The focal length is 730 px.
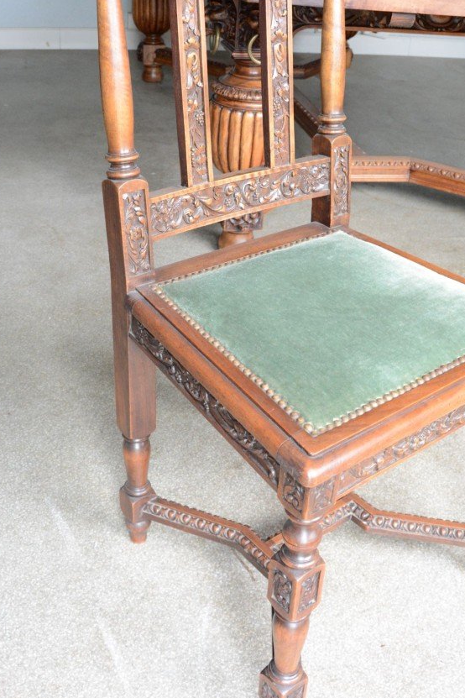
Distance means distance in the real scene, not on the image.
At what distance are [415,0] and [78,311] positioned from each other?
3.93 feet

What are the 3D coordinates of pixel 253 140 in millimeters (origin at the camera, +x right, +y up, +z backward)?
(59, 593, -2037)

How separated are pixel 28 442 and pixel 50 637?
477 millimetres

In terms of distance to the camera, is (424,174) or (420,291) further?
(424,174)

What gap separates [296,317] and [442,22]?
139 cm

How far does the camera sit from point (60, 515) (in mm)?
1389

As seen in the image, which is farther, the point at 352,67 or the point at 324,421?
the point at 352,67

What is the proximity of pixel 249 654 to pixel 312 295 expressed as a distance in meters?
0.57

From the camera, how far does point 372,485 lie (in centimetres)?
150

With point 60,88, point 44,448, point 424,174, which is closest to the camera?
point 44,448

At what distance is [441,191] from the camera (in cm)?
293

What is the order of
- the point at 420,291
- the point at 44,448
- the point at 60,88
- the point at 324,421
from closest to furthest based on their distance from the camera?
the point at 324,421 → the point at 420,291 → the point at 44,448 → the point at 60,88

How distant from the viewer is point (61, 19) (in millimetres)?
4515

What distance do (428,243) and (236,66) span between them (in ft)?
3.06

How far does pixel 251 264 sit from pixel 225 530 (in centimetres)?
43

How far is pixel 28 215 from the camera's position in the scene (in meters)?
2.50

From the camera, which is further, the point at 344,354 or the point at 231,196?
the point at 231,196

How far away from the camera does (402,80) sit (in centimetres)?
453

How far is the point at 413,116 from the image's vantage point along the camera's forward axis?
3788mm

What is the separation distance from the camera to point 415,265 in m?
1.19

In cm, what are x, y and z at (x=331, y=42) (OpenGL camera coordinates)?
(17, 52, -120)

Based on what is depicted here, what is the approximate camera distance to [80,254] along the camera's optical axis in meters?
2.27

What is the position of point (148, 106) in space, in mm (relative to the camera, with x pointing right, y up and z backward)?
(-422, 1213, -3574)
